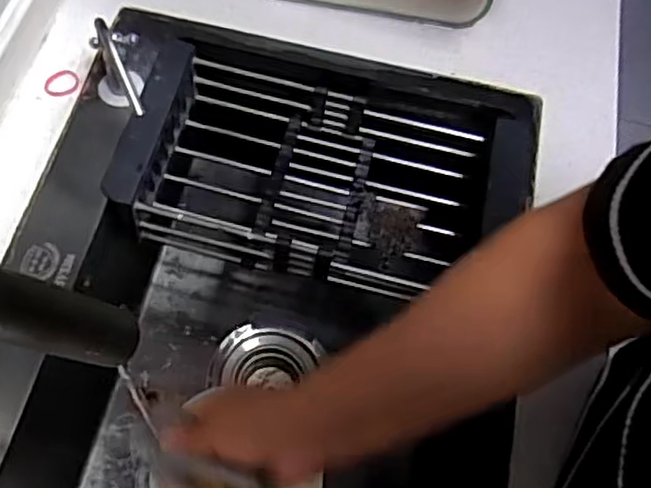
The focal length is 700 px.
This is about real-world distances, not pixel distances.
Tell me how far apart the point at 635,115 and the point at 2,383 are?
6.388 ft

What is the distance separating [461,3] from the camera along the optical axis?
0.69m

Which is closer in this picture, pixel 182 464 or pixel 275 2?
pixel 182 464

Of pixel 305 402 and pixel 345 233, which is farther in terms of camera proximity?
pixel 345 233

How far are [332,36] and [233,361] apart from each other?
1.182 ft

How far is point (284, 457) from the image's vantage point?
44.6 centimetres

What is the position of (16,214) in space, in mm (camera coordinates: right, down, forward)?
(-274, -26, 605)

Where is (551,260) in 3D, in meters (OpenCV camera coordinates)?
(0.123, 0.009, 0.394)

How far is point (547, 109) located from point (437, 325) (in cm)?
36.4

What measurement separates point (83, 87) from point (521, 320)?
46.7cm

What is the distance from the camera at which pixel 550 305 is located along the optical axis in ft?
1.30

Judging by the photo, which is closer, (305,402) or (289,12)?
(305,402)

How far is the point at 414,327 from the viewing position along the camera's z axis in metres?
0.42

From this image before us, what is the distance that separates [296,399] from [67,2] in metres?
0.49

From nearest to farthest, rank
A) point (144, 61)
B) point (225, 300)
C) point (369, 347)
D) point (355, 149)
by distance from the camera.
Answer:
point (369, 347) < point (144, 61) < point (355, 149) < point (225, 300)

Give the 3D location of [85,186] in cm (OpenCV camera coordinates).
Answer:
(-26.6, -6.4, 76.1)

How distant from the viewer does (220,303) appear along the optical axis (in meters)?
0.91

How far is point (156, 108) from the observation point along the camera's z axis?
0.65 m

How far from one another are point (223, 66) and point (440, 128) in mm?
226

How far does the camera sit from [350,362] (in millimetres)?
435

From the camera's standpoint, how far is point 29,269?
57.7 cm

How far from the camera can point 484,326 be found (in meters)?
0.40

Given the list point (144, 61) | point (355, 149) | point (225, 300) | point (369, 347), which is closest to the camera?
point (369, 347)
